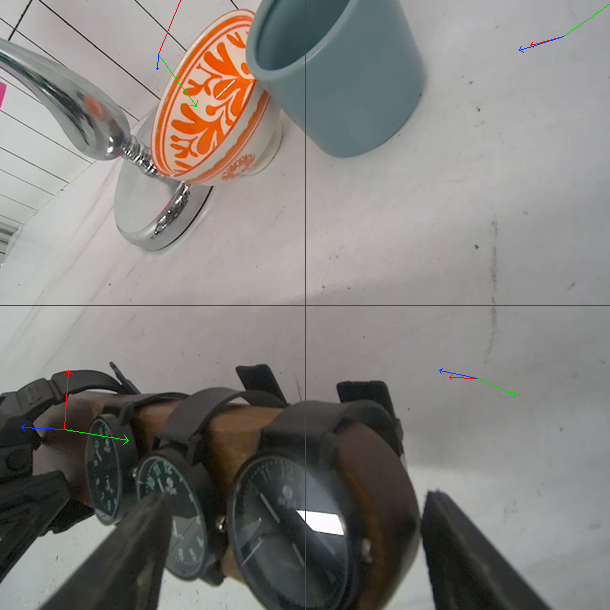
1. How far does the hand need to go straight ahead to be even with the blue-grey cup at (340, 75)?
0.138 meters
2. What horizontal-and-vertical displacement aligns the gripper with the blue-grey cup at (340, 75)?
right 0.020 meters, up 0.101 meters
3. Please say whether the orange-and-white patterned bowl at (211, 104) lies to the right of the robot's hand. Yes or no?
no
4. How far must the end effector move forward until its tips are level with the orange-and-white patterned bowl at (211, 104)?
0.270 meters
